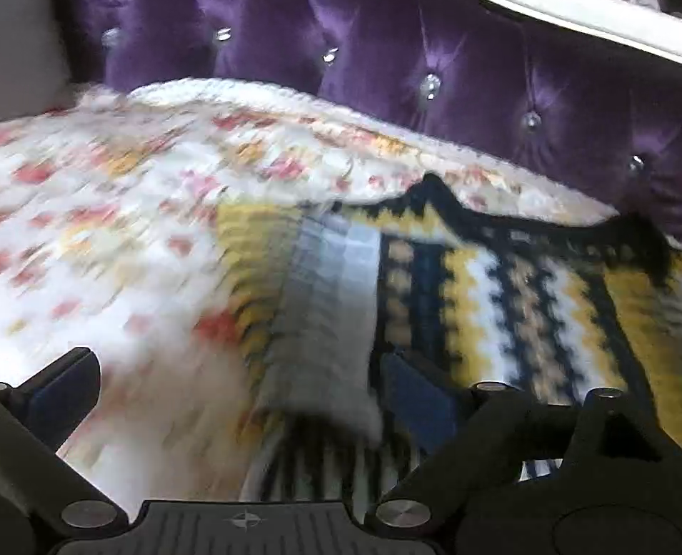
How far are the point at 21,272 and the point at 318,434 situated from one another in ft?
0.50

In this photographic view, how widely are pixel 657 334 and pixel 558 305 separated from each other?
0.07 metres

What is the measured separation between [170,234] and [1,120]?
0.18 m

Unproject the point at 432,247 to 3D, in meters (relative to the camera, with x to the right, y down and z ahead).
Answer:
(0.046, -0.015, 0.263)

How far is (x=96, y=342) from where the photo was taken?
0.630ft

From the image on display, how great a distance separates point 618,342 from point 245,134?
0.27 m

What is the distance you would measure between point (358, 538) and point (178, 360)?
0.496 ft

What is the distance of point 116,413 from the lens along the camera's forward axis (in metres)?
0.17

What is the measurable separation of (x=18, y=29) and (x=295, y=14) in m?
0.22

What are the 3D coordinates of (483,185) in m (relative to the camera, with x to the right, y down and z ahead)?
(0.103, -0.063, 0.368)

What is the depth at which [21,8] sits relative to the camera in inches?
11.05

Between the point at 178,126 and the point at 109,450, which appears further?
the point at 178,126

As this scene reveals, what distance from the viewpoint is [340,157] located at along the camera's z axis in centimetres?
34.6

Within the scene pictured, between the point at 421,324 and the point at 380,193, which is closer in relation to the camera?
the point at 421,324

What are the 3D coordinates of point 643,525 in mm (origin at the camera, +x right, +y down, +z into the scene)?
(42, 34, 58)

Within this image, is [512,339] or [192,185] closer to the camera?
[512,339]

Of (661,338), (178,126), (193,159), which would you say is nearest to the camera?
(661,338)

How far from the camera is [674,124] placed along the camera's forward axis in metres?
0.34

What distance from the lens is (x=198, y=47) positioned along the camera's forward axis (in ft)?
1.38

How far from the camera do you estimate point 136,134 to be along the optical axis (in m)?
0.33

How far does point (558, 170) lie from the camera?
0.40 m

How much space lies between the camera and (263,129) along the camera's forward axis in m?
0.36

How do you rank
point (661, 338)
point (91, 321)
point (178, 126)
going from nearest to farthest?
point (91, 321), point (661, 338), point (178, 126)
